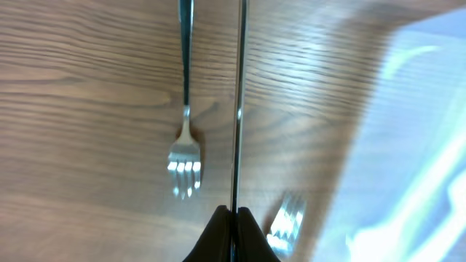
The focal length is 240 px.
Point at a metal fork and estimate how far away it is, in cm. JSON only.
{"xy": [285, 228], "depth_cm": 22.8}
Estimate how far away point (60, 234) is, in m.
0.24
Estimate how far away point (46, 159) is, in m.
0.21
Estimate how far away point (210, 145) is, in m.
0.20
